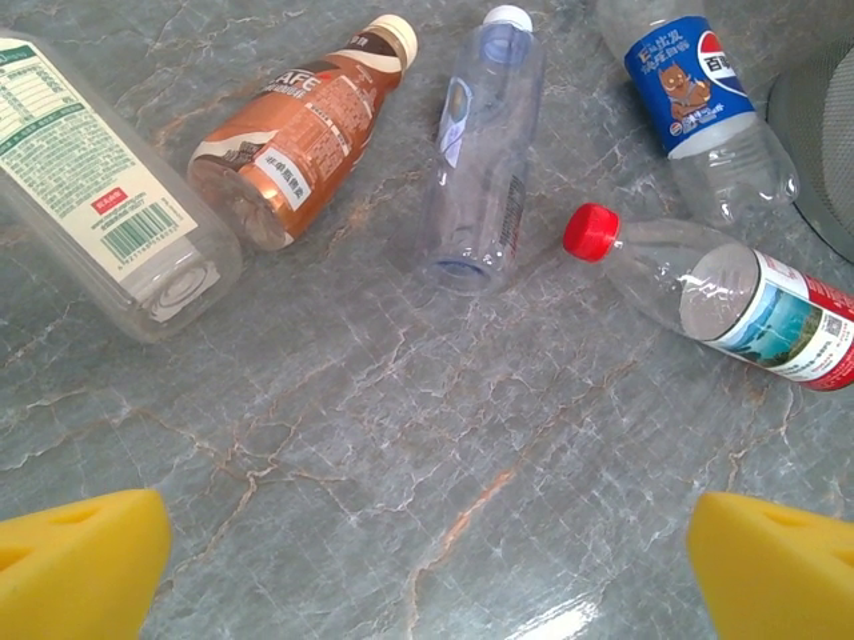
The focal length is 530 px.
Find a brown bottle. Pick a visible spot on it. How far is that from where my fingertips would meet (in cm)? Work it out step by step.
Where the fingertips would meet: at (427, 515), depth: about 9.4 cm
Brown bottle: at (271, 167), depth: about 22.7 cm
Ahead = object depth - fingertip depth = 22.7 - 9.4 = 13.3 cm
Right of the fingertips: about -6.6 cm
Down from the fingertips: about -10.1 cm
Straight-line distance = sqrt(ahead^2 + right^2 + down^2) = sqrt(13.3^2 + (-6.6)^2 + (-10.1)^2) = 18.0 cm
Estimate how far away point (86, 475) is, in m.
0.233
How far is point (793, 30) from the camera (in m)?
0.465
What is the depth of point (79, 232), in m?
0.197
